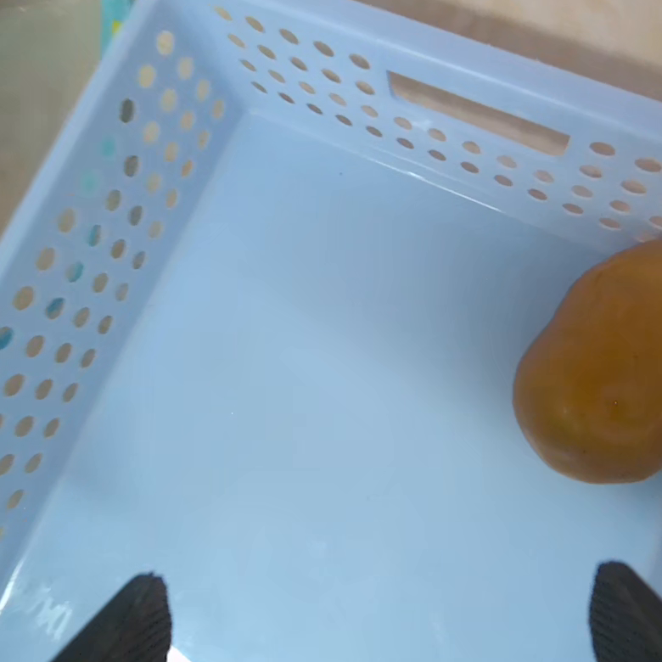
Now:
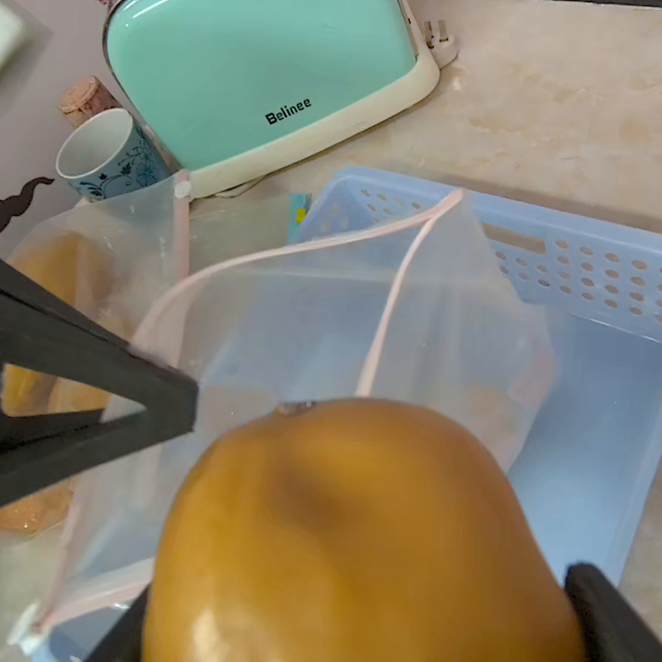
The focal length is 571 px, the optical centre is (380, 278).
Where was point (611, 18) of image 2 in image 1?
out of view
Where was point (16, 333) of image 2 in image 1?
moved
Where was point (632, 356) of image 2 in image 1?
out of view
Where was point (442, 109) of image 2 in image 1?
out of view
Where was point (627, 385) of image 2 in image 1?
hidden
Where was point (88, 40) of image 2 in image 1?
out of view
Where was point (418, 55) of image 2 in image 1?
out of view
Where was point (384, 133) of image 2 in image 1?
out of view
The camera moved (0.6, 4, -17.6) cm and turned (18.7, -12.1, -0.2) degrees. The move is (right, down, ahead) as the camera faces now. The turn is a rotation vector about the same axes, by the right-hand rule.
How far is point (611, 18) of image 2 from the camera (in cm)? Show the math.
Match in image 1: out of view, so can't triangulate
Depth ≈ 53.1 cm
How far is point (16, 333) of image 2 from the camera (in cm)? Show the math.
Match in image 1: it moved, so can't triangulate
Depth ≈ 15.4 cm
